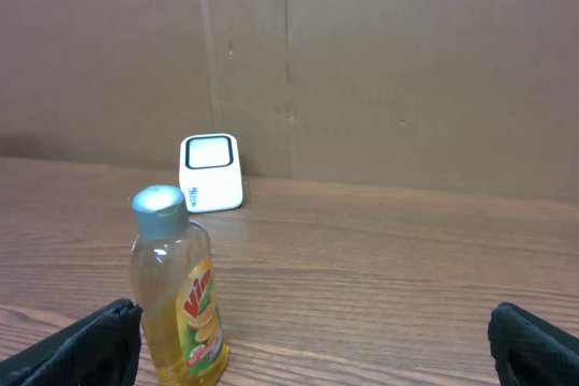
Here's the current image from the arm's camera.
How long is a straight line from the fingertips to the yellow bottle? [m] Round it. Answer: It's 0.16 m.
